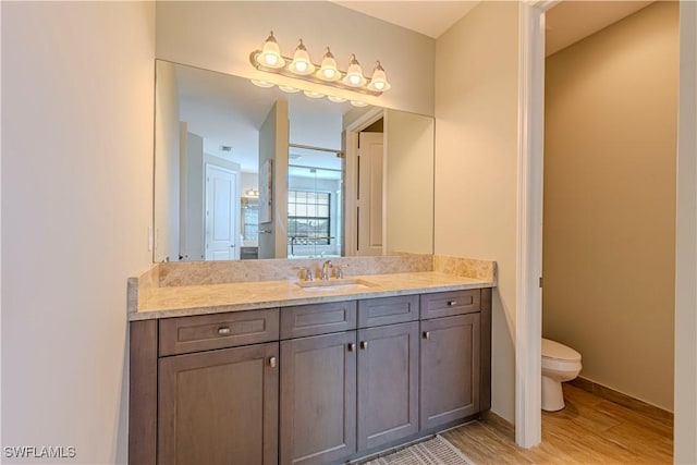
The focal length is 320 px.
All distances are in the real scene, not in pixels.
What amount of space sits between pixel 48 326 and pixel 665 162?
9.83 feet

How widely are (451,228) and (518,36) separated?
120 centimetres

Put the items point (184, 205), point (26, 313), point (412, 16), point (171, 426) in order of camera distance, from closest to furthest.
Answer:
point (26, 313) → point (171, 426) → point (184, 205) → point (412, 16)

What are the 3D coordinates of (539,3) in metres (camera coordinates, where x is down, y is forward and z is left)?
(-1.22, 1.69, -1.02)

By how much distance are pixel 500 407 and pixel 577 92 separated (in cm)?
242

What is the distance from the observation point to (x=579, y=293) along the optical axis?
2.48m

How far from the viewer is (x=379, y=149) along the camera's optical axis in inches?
94.6

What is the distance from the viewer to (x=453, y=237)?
2.24 meters

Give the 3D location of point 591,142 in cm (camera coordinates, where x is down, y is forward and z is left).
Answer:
(-69, 240, -185)

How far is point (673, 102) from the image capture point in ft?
6.49

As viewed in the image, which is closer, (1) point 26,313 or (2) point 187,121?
(1) point 26,313

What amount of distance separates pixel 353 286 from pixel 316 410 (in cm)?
73

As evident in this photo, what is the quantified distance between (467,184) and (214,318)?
5.70 feet

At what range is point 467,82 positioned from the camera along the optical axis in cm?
215

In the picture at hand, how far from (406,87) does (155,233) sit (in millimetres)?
1926

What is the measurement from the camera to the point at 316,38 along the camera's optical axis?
202 centimetres

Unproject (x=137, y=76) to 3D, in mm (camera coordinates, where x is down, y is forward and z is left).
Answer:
(-620, 1256, 839)

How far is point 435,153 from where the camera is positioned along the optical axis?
2430 mm

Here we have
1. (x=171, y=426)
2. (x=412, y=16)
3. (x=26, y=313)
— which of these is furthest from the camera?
(x=412, y=16)

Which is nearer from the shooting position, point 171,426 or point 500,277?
point 171,426

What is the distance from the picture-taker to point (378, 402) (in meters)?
1.62

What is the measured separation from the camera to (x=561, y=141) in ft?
8.59
